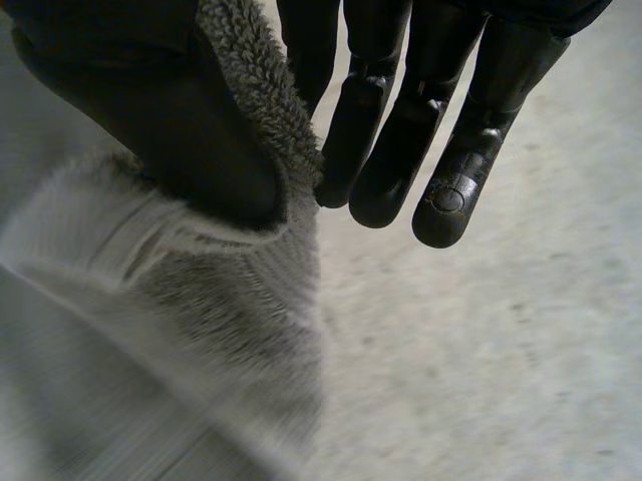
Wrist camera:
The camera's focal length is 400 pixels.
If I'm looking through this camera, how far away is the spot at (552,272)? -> Approximately 61.0 centimeters
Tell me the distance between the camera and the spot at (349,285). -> Approximately 59.1 centimeters
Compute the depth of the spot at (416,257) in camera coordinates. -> Approximately 61.3 centimeters
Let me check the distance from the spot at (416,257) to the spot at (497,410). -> Approximately 24.2 centimeters
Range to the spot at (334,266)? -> Approximately 59.5 centimeters
